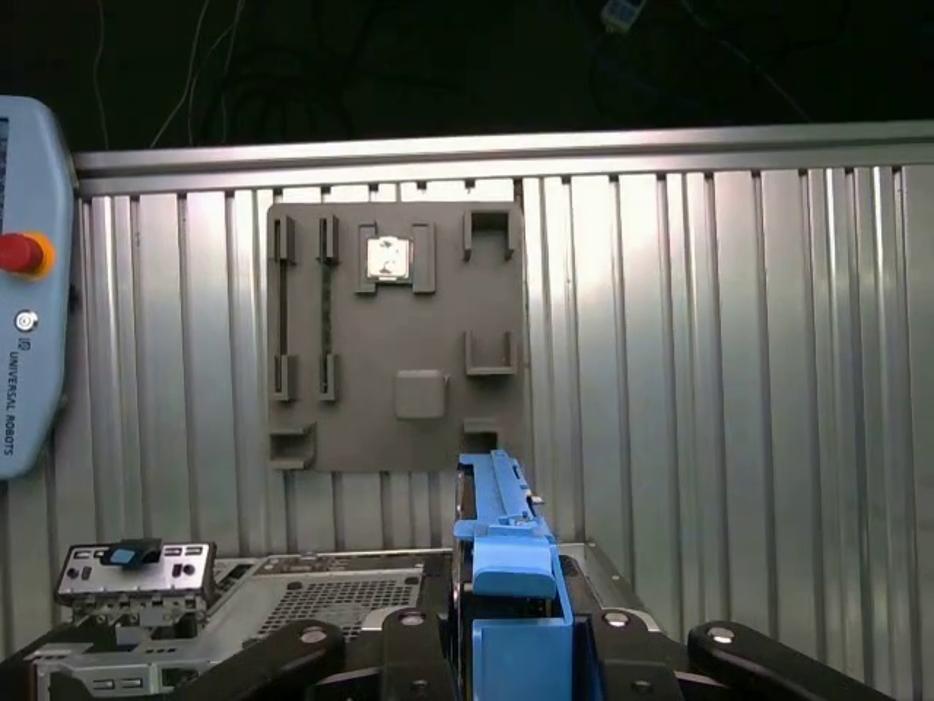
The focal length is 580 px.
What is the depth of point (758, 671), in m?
0.099
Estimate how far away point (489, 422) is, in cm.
44.4
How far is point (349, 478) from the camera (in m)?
0.476
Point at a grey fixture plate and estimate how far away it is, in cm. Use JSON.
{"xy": [393, 352], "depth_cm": 46.8}
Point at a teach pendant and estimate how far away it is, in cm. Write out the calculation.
Position in the image: (28, 294)
Endpoints: (37, 101), (37, 459)
Size in pixels = 459 - 101 = 358 px
Real size ≈ 27.9 cm
Distance = focal length * real size / size in pixels = 580 * 27.9 / 358 = 45.2 cm
